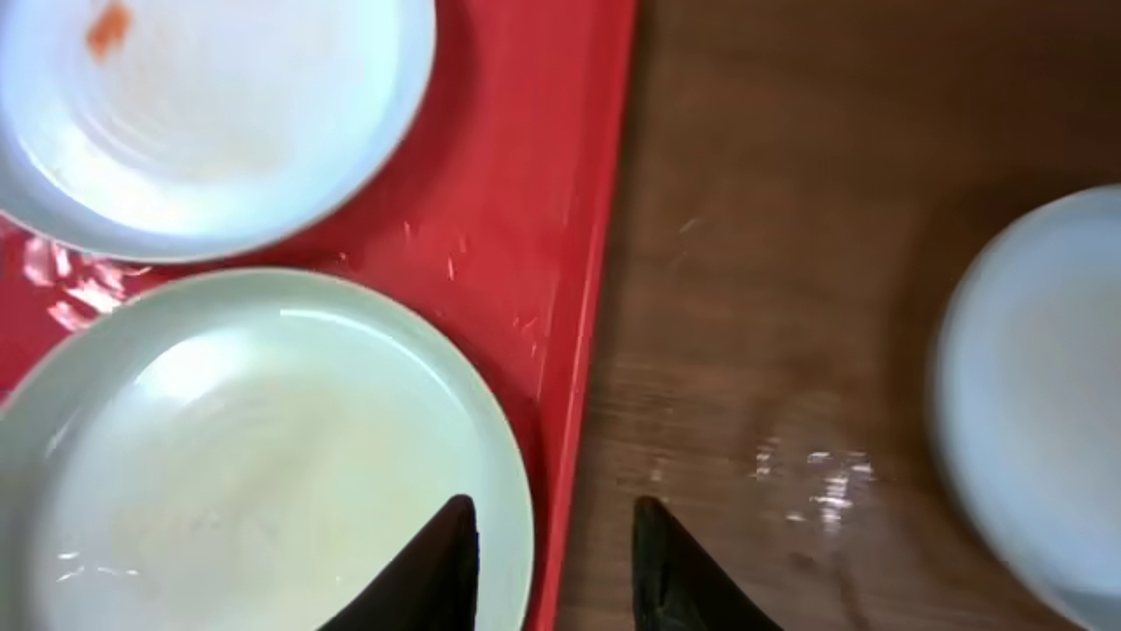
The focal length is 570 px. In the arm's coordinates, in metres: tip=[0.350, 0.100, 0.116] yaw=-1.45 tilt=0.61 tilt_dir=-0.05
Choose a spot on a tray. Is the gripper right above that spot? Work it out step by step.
Tray: pixel (468, 235)
Going straight down, the gripper lands at: (520, 463)
Gap right in the image: about -0.021 m
Gap up in the image: about 0.087 m
Image right, in the arm's axes = (cos(yaw), sin(yaw)) = (cos(-1.45), sin(-1.45)) = (0.121, -0.993)
Image up, in the arm's axes = (-sin(yaw), cos(yaw)) = (0.993, 0.121)
Move = gap right * image right + gap up * image up = -0.021 * (0.121, -0.993) + 0.087 * (0.993, 0.121) = (0.084, 0.031) m
Goal = tip + move = (0.350, 0.100) + (0.084, 0.031) = (0.434, 0.131) m
Distance to move = sqrt(0.084^2 + 0.031^2) = 0.090 m
Lined up (within 0.02 m)? 0.090 >= 0.02, so no
